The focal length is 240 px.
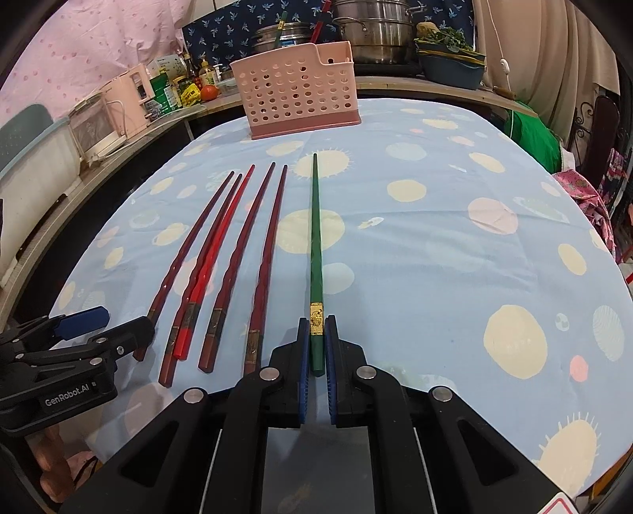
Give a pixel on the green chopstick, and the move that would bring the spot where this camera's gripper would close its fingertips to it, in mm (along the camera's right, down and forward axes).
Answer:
[317, 253], offset (-2, -45, 33)

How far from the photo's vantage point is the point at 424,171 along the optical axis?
0.215 m

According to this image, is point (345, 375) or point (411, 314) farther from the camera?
point (411, 314)

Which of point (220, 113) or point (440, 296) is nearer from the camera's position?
point (440, 296)

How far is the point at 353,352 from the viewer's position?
0.290ft

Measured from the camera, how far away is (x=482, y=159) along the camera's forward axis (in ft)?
0.740

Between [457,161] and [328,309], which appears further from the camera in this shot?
[457,161]

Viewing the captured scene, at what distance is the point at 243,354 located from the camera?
0.125m

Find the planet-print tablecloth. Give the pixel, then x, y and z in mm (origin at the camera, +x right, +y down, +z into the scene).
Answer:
(455, 277), at (85, 7, 135)

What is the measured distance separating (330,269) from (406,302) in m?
0.052

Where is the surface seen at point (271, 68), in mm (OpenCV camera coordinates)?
(-69, -293, 271)

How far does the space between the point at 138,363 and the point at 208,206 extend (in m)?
0.169

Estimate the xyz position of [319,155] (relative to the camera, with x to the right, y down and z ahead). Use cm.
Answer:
(0.2, -13.0, 26.9)

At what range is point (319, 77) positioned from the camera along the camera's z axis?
0.283 metres

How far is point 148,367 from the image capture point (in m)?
0.124

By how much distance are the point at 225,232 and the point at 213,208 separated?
0.175ft

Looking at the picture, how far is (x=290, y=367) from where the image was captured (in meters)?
0.080

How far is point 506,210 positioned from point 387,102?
414 mm

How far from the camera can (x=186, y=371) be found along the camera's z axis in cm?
12.0

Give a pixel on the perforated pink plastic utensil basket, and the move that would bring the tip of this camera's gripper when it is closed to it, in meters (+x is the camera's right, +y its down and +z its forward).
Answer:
(299, 95), offset (-0.030, -0.294, 0.176)
